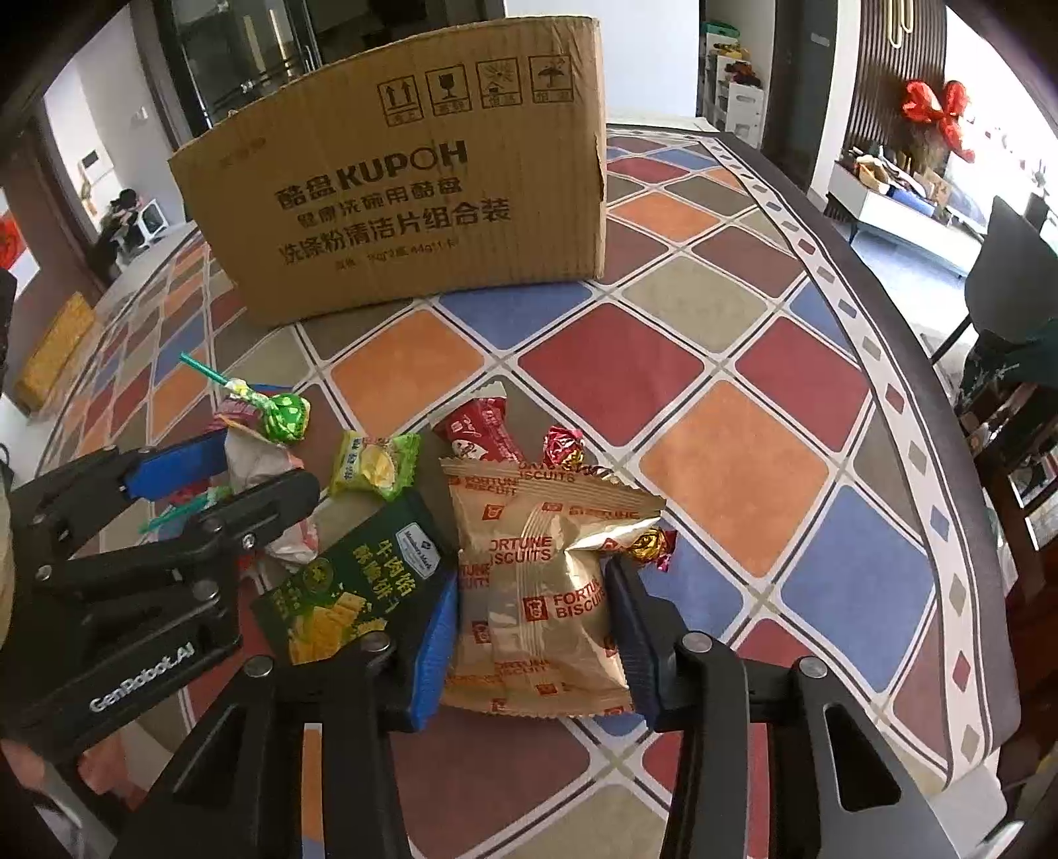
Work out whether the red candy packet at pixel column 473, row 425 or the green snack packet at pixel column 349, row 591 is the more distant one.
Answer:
red candy packet
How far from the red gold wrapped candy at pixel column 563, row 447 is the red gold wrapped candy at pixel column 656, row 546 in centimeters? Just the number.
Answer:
4.7
